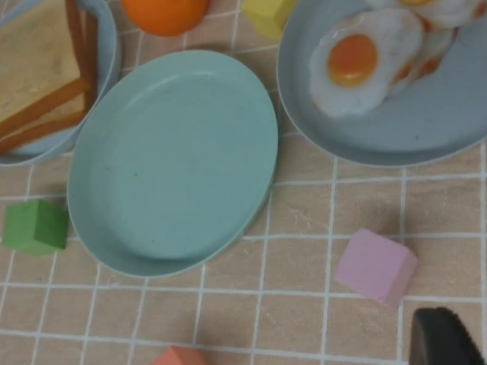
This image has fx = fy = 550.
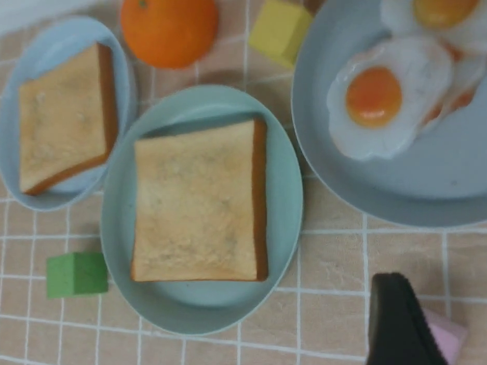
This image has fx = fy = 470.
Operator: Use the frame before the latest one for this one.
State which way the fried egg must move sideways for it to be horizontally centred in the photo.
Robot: Left
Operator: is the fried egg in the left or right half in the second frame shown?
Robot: Right
